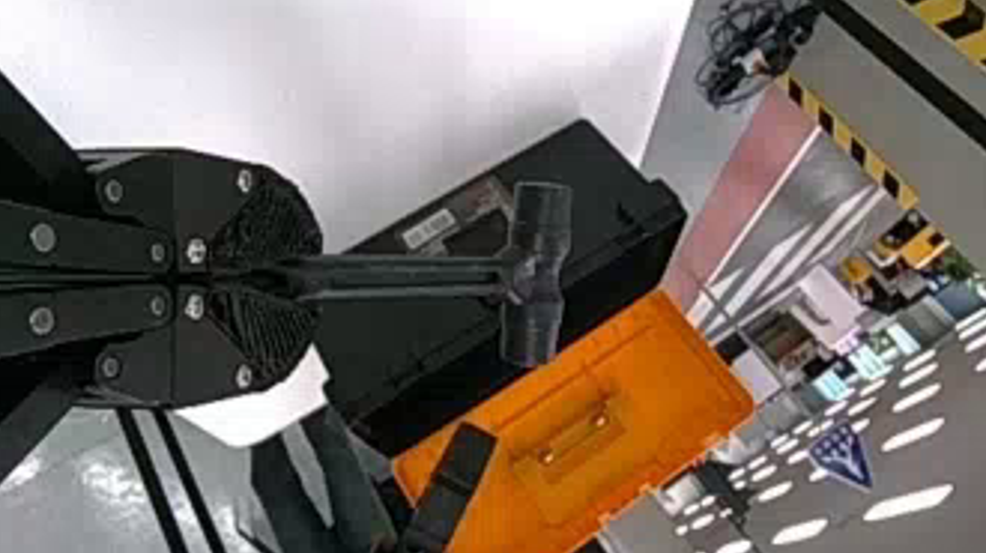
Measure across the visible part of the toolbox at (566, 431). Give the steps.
Real size ≈ 17.4 cm
Opposite edges: (530, 375), (617, 510)
Apparent size = √((617 - 530)² + (510 - 375)²) = 161 px
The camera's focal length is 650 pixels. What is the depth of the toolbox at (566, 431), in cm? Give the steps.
Depth = focal length × real size / apparent size = 650 × 17.4 / 161 = 70.2 cm
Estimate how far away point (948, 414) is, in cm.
739.2
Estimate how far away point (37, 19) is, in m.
0.30
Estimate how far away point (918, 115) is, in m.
2.36
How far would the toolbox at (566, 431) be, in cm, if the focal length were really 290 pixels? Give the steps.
Depth = focal length × real size / apparent size = 290 × 17.4 / 161 = 31.3 cm
